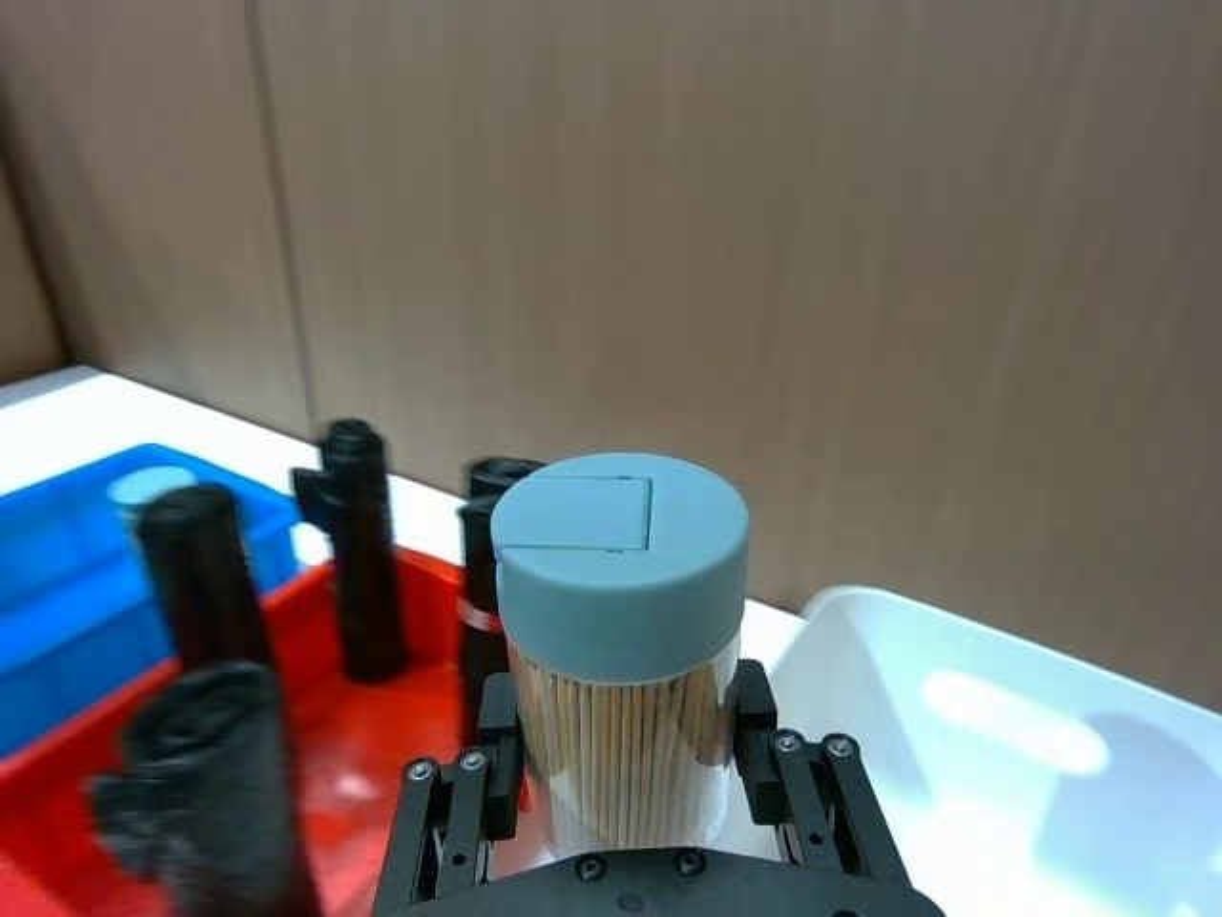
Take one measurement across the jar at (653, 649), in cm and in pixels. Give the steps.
Actual size ≈ 4.0 cm
Edge pixels: (509, 660), (738, 643)
Size in pixels = √((738 − 509)² + (660 − 643)²) = 230 px
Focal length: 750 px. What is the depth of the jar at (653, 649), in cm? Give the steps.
Distance = focal length × actual size / size in pixels = 750 × 4.0 / 230 = 13.0 cm
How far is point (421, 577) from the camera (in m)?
0.448
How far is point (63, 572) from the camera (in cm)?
52.5
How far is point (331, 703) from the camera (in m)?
0.434
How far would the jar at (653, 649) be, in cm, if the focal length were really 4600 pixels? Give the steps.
Distance = focal length × actual size / size in pixels = 4600 × 4.0 / 230 = 80.0 cm
